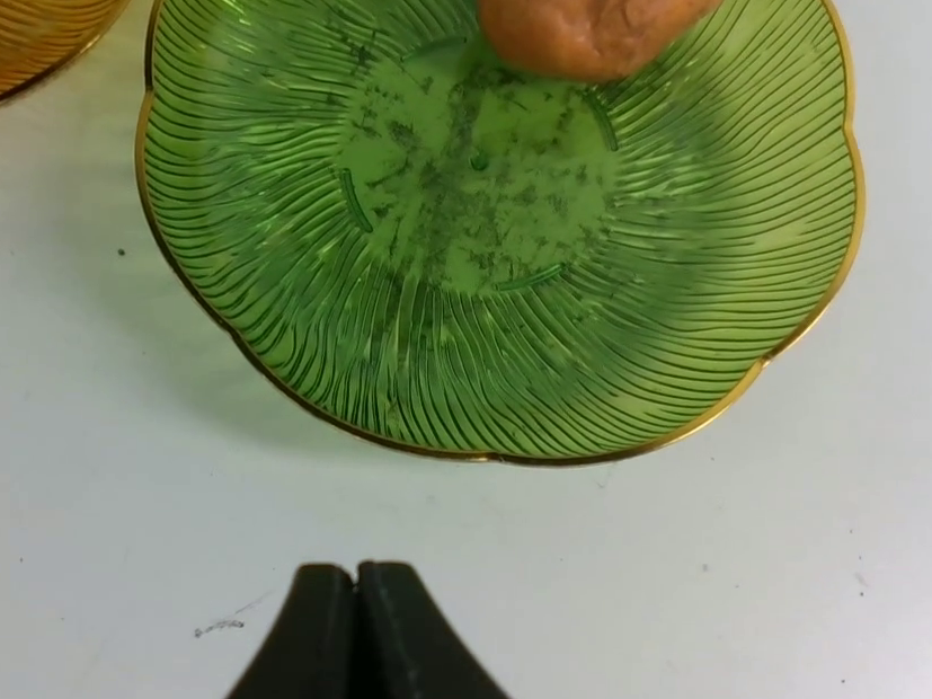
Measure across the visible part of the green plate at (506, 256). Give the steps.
Physical size ≈ 24.4 cm
Edges: (145, 206), (861, 206)
Size in pixels = 861 - 145 = 716 px
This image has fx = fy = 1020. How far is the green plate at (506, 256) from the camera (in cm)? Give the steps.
Distance = focal length × physical size / size in pixels = 1020 × 24.4 / 716 = 34.8 cm
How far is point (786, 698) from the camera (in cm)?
34.0
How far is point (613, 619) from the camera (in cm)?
34.7
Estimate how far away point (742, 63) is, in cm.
38.8
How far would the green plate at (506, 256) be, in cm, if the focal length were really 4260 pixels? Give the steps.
Distance = focal length × physical size / size in pixels = 4260 × 24.4 / 716 = 145.2 cm
